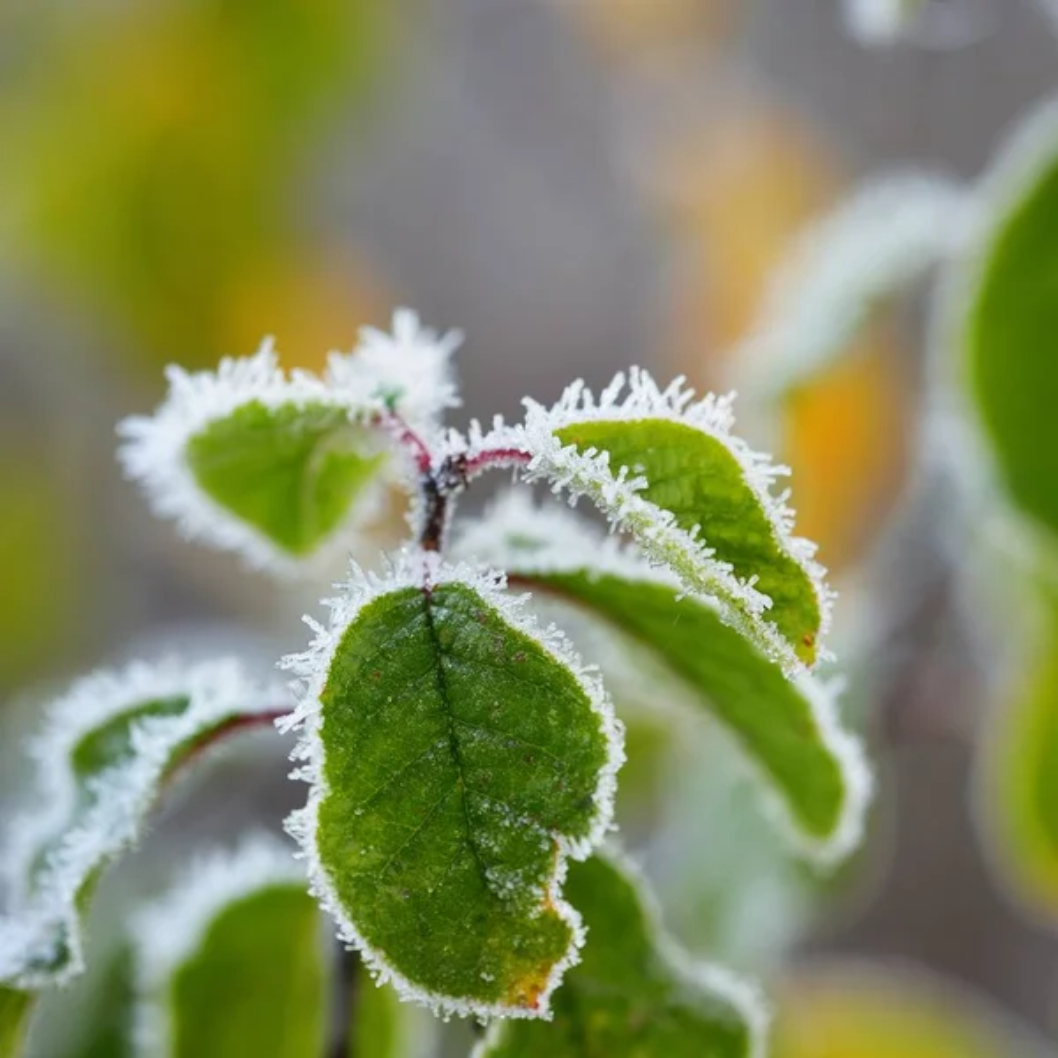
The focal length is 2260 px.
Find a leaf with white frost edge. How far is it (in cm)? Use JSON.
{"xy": [450, 785], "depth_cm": 17.5}
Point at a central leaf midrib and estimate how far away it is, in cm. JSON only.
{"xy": [452, 739], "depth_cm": 17.7}
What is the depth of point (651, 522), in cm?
16.9
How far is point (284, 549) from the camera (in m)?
0.22
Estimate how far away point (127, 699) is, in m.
0.21
